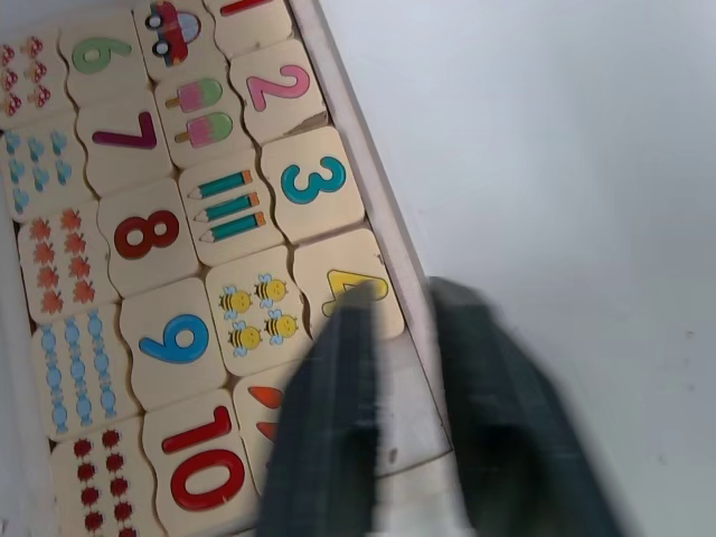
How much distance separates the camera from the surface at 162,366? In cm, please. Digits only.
13.0

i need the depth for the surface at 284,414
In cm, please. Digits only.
6.7

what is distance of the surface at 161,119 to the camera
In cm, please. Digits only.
14.7

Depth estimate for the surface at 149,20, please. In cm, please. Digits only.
15.7

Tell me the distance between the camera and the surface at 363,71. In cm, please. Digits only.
15.3

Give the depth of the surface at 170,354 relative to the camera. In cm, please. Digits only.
13.0

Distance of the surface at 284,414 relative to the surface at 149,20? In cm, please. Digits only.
15.8

